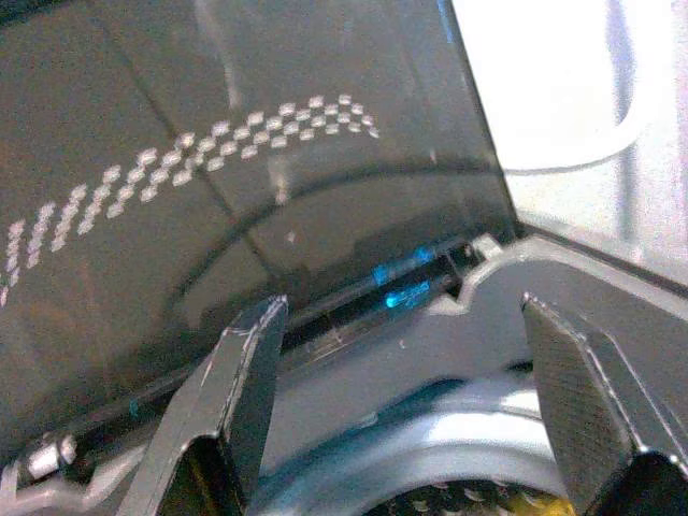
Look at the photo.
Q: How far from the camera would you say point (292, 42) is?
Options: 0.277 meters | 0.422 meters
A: 0.277 meters
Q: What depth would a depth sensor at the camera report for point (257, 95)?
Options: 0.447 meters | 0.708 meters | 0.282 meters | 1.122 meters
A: 0.282 meters
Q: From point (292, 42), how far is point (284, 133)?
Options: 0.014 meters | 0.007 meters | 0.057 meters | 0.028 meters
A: 0.057 meters
